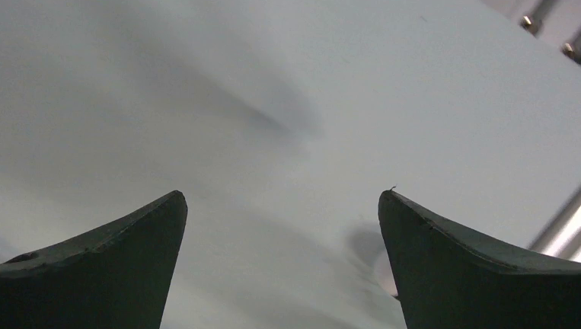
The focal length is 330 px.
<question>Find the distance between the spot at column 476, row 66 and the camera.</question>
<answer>6.8 inches</answer>
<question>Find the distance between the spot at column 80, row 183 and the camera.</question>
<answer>7.4 inches</answer>
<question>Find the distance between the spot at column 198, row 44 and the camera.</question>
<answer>6.7 inches</answer>
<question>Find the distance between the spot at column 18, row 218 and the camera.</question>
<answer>7.6 inches</answer>
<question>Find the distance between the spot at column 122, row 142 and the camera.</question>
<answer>7.2 inches</answer>
